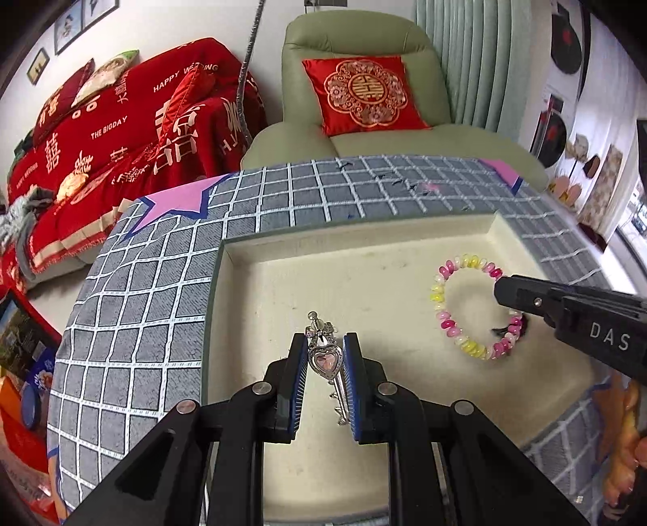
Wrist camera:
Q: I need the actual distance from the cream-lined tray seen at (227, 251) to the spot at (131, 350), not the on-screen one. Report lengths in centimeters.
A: 13.4
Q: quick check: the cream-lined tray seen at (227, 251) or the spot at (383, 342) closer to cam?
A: spot at (383, 342)
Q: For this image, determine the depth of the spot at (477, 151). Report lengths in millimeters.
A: 641
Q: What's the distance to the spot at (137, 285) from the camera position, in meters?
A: 0.219
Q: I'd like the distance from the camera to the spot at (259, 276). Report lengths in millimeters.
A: 218
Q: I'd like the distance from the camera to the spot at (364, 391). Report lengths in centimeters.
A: 7.3
